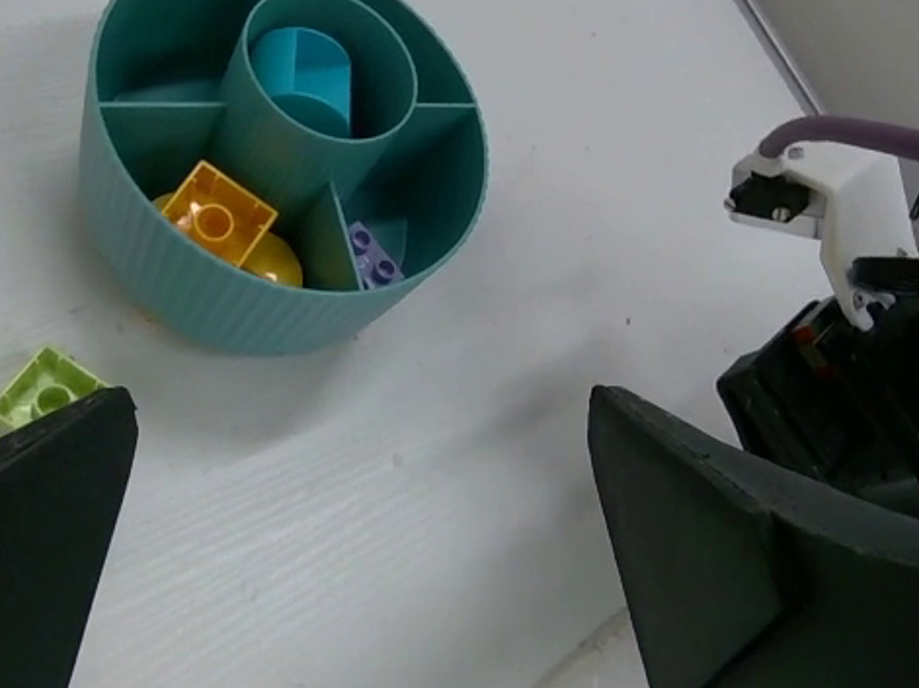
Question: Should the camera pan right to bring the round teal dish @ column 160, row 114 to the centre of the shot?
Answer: No.

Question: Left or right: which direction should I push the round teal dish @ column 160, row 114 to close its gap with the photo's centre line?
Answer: Right.

